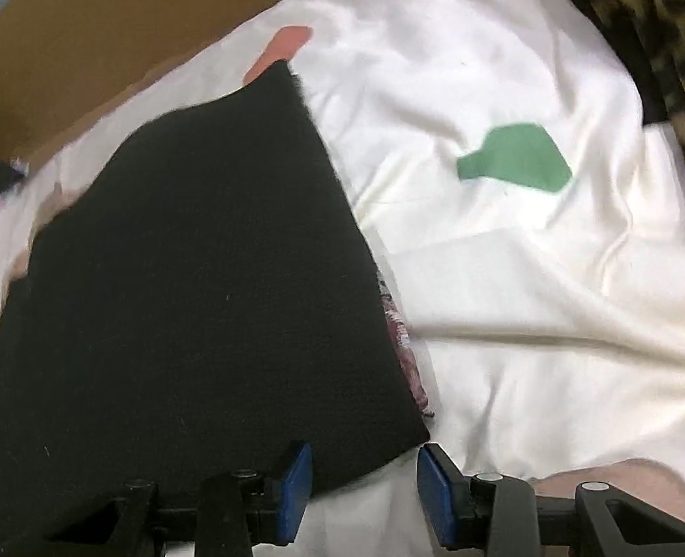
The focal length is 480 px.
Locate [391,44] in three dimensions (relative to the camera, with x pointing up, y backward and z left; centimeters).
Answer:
(15.9, -30.4, -3.1)

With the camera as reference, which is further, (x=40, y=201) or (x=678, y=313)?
(x=40, y=201)

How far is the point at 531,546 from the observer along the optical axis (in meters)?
0.062

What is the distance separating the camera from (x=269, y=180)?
0.245 m

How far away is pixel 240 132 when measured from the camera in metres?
0.275

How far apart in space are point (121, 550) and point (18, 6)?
694 mm

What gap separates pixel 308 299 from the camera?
7.91 inches

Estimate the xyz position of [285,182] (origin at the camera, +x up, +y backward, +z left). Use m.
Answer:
(0.048, -0.240, 0.028)

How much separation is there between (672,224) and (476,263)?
0.277 ft

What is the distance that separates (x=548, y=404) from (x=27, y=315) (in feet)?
1.136

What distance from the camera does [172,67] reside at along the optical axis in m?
0.528

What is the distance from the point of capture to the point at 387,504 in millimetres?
154

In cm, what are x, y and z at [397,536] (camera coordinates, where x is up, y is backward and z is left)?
(-8.5, -14.6, -1.8)

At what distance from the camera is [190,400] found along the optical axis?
0.679ft

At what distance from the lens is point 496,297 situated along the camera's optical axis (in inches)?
6.91

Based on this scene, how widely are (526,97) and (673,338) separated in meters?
0.144

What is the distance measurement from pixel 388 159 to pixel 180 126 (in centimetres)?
14.9

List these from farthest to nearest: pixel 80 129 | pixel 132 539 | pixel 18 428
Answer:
pixel 80 129 → pixel 18 428 → pixel 132 539

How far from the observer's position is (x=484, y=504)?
86 mm

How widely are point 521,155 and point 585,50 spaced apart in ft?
0.263

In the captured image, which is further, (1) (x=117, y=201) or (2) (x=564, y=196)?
(1) (x=117, y=201)

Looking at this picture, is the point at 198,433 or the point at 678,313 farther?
the point at 198,433

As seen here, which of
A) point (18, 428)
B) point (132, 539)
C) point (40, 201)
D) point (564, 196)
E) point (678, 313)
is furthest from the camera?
point (40, 201)
